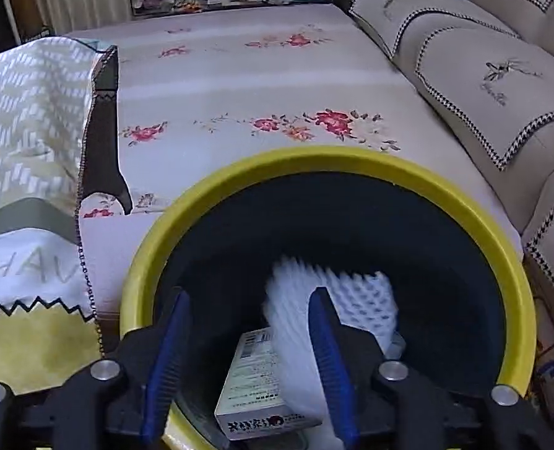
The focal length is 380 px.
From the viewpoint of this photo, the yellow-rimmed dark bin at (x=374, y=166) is 26.5cm away.
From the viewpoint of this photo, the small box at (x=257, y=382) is 26.9cm away.
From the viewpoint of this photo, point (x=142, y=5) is 205.5cm away.
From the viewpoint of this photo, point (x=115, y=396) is 7.0cm away.
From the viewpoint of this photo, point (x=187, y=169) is 99.3cm away.
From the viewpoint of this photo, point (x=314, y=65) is 142.6cm away.
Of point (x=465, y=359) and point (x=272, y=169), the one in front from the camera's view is point (x=465, y=359).
